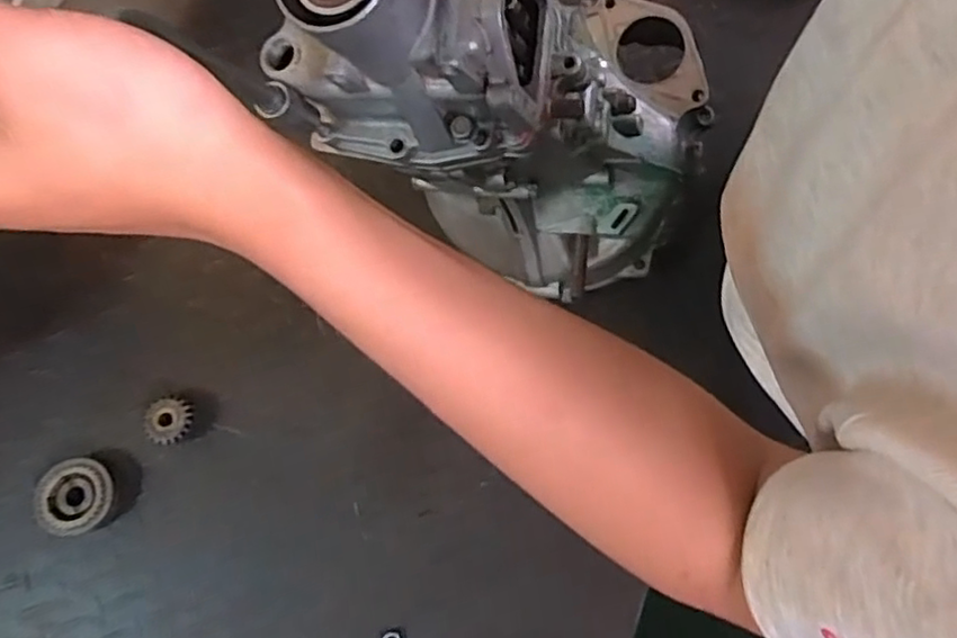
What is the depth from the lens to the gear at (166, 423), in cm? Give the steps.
Edge pixels: (143, 419), (194, 419)
Real size across the view: about 5.0 cm
Size in pixels = 194 - 143 = 51 px
Focal length: about 710 px
Depth = focal length * real size / size in pixels = 710 * 5.0 / 51 = 69.6 cm
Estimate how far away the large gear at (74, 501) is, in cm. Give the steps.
Edge pixels: (32, 496), (116, 496)
Real size across the view: about 8.1 cm
Size in pixels = 116 - 32 = 84 px
Depth = focal length * real size / size in pixels = 710 * 8.1 / 84 = 68.5 cm
